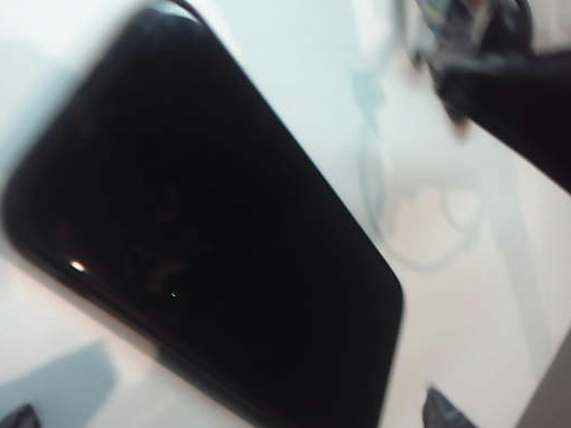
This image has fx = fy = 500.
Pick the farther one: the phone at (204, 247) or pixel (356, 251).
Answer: pixel (356, 251)
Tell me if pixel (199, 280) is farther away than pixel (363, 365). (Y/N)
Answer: N.
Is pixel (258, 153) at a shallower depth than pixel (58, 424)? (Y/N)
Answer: N.
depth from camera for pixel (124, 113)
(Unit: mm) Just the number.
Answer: 118
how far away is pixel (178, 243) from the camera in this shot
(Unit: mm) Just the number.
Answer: 128
